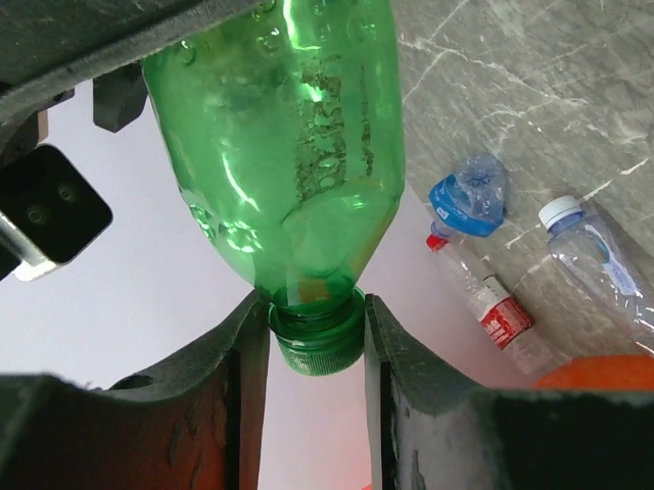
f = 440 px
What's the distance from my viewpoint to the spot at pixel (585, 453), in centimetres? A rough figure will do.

3 cm

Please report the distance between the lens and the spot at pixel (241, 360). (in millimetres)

94 mm

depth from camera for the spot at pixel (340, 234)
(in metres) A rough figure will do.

0.11 m

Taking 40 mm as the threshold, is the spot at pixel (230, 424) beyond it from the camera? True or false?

true

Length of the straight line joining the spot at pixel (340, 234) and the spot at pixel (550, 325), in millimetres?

518 mm

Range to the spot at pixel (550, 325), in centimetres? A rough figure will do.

54 cm

